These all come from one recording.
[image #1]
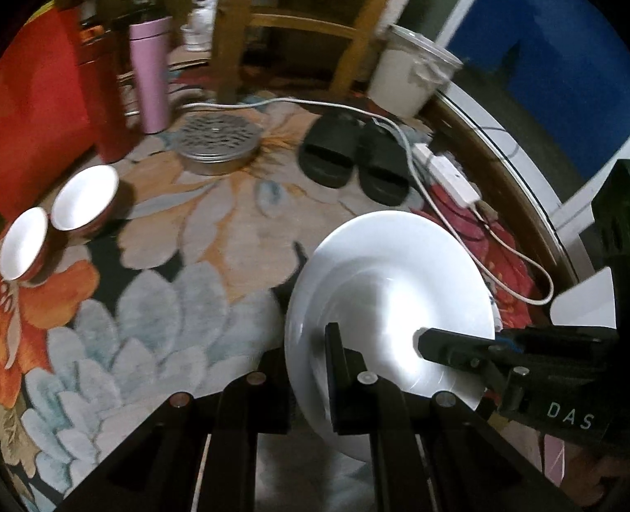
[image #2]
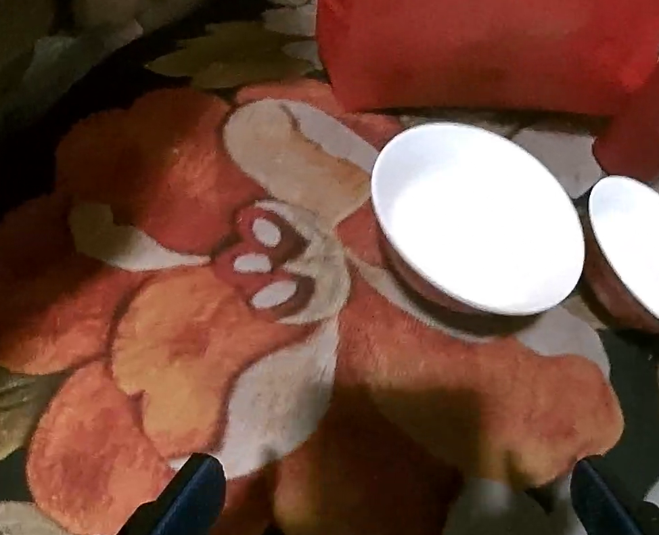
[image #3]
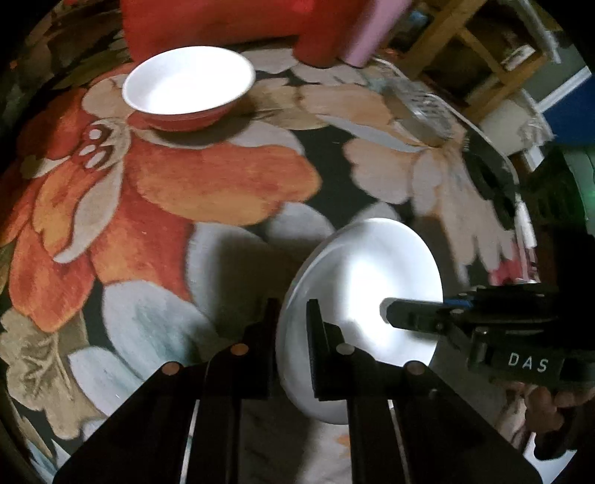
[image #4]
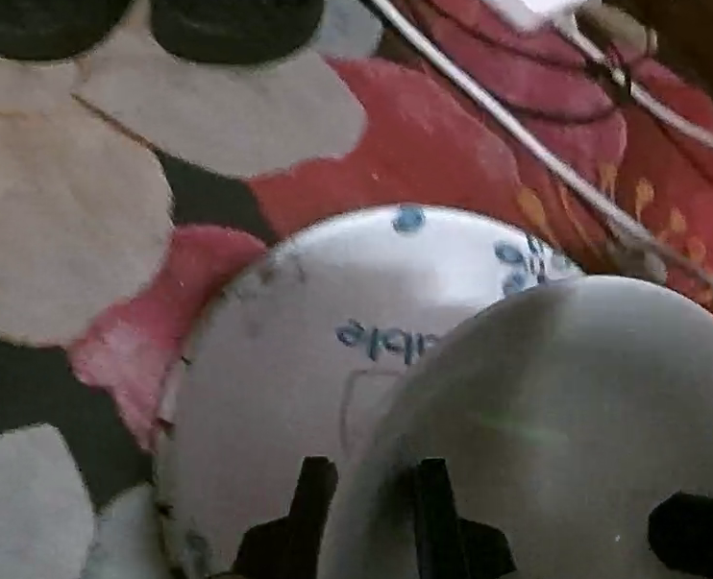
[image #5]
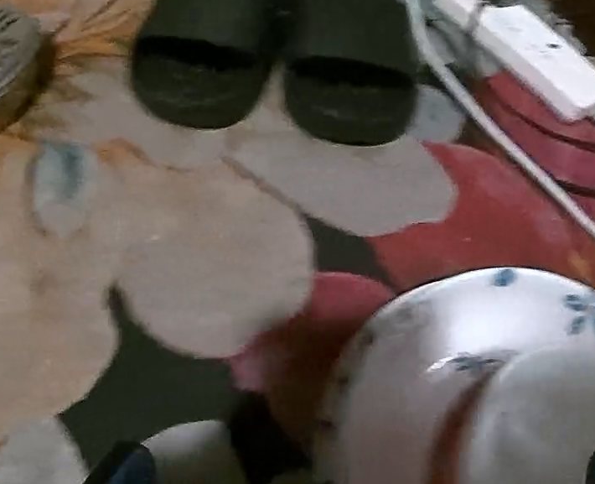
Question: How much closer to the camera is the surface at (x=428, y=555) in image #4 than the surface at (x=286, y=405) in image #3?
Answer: 2.0 inches.

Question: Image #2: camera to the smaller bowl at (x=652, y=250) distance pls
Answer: 8.6 inches.

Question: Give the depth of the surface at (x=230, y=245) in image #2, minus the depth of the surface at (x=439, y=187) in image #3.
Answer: -2.0 inches.

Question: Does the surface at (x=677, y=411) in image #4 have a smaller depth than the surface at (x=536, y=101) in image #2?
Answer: Yep.

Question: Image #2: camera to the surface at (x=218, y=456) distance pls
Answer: 6.3 inches.

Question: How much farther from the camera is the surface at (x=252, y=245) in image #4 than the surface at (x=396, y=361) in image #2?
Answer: 2.4 inches.

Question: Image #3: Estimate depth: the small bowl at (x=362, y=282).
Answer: 5.5 inches.

